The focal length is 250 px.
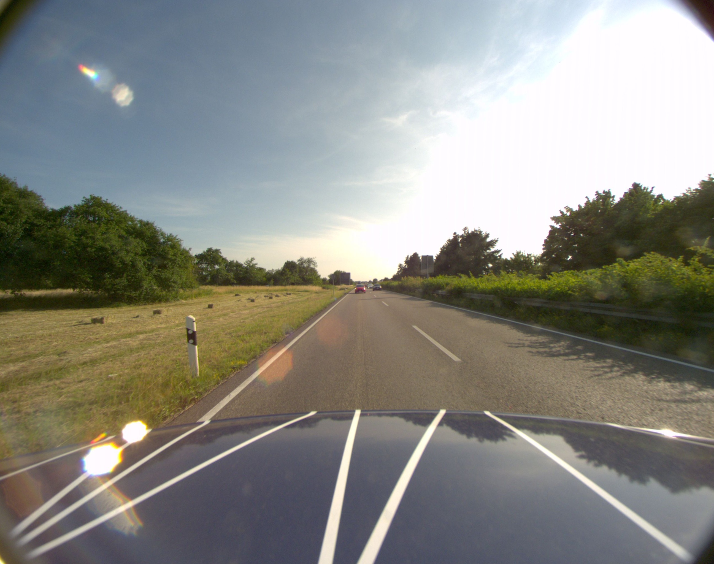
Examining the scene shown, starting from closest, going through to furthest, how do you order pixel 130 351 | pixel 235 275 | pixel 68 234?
pixel 130 351, pixel 68 234, pixel 235 275

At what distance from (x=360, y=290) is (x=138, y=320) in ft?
95.0

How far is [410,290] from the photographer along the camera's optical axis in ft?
108

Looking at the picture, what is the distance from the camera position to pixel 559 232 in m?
29.4

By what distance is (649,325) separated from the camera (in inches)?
227

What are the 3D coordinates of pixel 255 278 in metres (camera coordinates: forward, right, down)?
(70.81, -29.17, -1.88)

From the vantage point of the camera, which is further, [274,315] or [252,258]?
[252,258]

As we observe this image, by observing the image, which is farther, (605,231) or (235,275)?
(235,275)

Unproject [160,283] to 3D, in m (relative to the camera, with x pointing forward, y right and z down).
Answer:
(25.22, -19.94, -0.16)

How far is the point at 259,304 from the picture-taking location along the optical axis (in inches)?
965

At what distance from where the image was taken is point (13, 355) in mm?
7294

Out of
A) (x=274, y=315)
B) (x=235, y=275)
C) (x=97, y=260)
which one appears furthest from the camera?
(x=235, y=275)

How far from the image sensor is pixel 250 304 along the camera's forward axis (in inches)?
972

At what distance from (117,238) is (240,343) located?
23.7 meters

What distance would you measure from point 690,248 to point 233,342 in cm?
3200

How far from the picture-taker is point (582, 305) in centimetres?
740

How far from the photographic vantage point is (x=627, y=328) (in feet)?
20.9

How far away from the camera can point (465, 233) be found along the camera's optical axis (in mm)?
70512

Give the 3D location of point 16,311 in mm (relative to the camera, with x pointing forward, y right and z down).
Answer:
(18751, -25539, 2006)

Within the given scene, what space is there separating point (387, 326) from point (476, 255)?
2401 inches

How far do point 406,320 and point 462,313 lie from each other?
347 cm

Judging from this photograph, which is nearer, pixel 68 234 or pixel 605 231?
pixel 68 234

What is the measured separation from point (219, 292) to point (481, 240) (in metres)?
58.0
